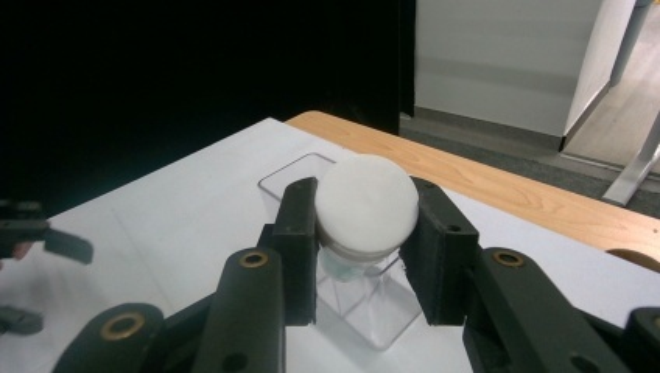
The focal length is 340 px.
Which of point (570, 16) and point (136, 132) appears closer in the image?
point (136, 132)

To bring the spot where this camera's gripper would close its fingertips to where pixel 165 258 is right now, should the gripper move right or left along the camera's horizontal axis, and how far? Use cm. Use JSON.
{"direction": "left", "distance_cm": 18.6}

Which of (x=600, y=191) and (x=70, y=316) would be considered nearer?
(x=70, y=316)

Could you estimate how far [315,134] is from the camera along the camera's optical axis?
0.591 m

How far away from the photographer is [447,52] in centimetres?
163.7

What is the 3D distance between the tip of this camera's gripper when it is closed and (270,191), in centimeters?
16.3

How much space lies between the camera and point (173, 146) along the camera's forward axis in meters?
0.938

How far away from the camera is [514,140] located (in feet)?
5.267

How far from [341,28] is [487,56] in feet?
2.375

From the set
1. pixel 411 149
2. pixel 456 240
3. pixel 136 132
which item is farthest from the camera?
pixel 136 132

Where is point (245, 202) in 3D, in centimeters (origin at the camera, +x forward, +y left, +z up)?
(42.7, 10.6, -2.1)

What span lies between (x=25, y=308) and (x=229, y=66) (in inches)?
31.45

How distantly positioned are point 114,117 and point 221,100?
0.946 feet

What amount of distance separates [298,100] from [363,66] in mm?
320

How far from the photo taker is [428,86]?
71.21 inches

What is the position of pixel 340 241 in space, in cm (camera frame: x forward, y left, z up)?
(8.5, -0.3, -1.4)

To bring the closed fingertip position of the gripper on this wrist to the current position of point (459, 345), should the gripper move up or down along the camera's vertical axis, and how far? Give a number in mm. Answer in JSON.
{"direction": "down", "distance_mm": 110}

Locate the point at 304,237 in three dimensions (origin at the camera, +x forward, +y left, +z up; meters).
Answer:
(0.074, 0.005, -0.011)

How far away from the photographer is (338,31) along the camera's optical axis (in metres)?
1.233

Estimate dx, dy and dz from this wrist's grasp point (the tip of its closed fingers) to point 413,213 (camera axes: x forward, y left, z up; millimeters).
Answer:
(-24, -13, -1)

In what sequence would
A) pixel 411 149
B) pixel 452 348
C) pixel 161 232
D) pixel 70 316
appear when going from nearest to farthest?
pixel 452 348 < pixel 70 316 < pixel 161 232 < pixel 411 149

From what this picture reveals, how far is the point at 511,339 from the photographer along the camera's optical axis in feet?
0.179

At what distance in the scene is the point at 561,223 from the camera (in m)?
0.348

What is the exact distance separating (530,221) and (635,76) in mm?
2315

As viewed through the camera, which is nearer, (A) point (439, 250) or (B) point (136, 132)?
(A) point (439, 250)

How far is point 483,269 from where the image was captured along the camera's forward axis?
0.068m

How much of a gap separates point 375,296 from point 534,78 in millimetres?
1557
